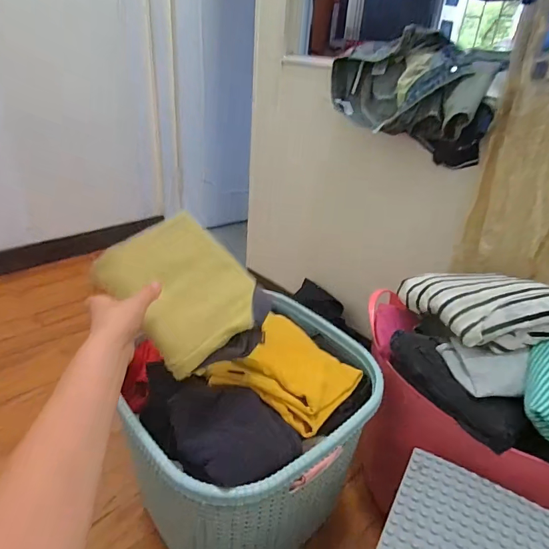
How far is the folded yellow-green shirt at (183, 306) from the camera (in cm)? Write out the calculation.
Edges: (133, 235), (226, 344)
Actual size ≈ 19.4 cm
Size in pixels = √((226 − 133)² + (344 − 235)²) = 143 px
Focal length ≈ 410 px
Distance = focal length × actual size ÷ size in pixels = 410 × 19.4 ÷ 143 = 55.6 cm
